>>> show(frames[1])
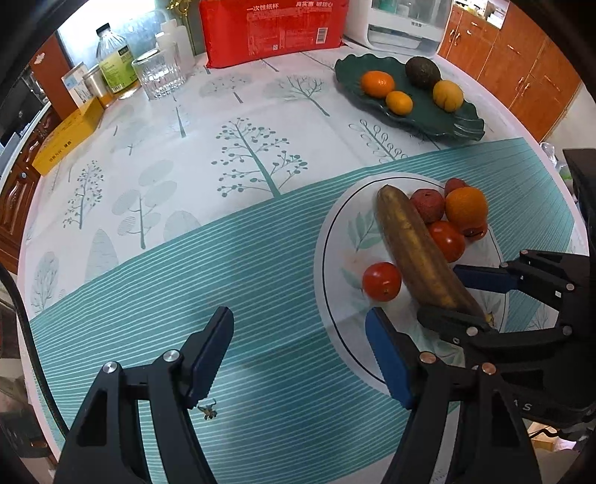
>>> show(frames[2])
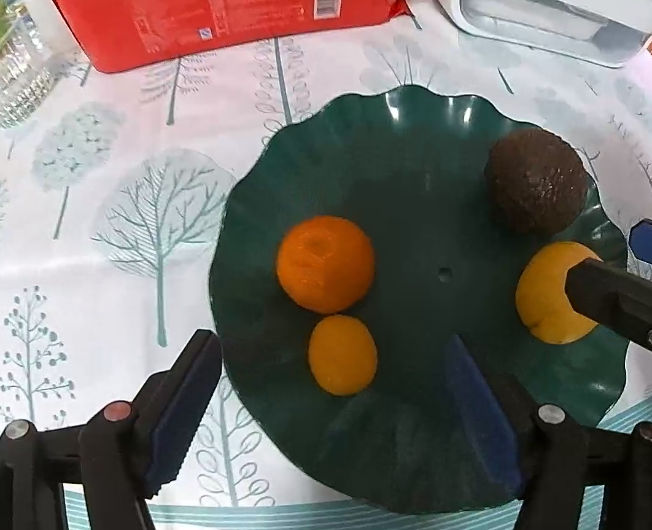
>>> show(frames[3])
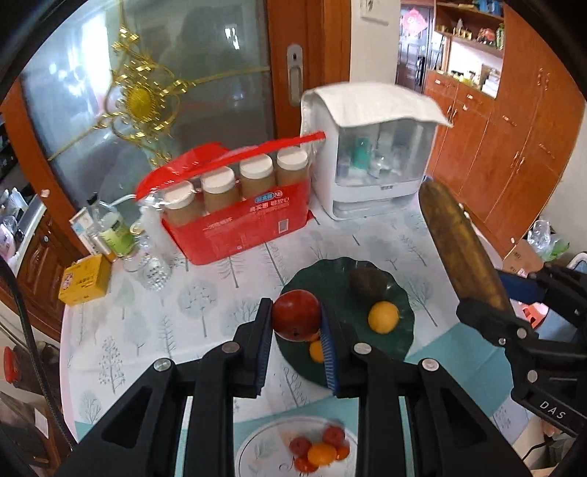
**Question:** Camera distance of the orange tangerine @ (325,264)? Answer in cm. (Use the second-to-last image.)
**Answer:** Close to 16.4 centimetres.

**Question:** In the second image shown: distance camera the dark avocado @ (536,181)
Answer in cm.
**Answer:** Roughly 16.7 centimetres from the viewpoint.

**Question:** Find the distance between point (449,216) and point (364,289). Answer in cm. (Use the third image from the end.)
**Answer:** Looks like 9.3 centimetres.

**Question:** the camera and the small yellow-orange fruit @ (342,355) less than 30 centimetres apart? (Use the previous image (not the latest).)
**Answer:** yep

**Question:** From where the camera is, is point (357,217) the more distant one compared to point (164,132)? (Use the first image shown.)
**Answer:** nope

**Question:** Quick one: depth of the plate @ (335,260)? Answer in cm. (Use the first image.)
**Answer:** It's roughly 16.7 centimetres from the lens.

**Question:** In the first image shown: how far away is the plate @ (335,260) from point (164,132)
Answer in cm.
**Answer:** roughly 26.1 centimetres

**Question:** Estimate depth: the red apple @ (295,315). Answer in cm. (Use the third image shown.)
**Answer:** About 10.5 centimetres.

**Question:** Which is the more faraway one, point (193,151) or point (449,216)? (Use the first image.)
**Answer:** Farther: point (193,151)

